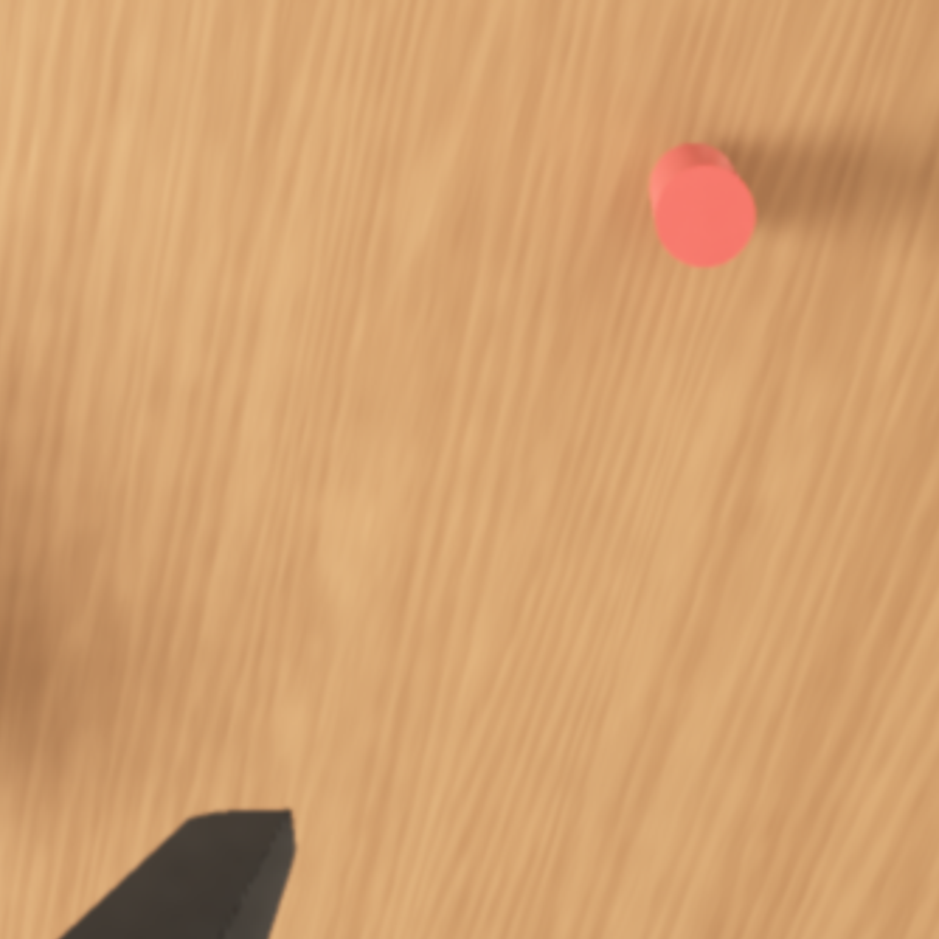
How far does the arm still need to advance before the fingertips are even with the cylinder in cm? Return JSON.
Answer:
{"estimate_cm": 27.5}
Please report the distance between the fingertips and pixel (335, 690). Use cm. Return JSON.
Answer:
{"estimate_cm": 38.3}
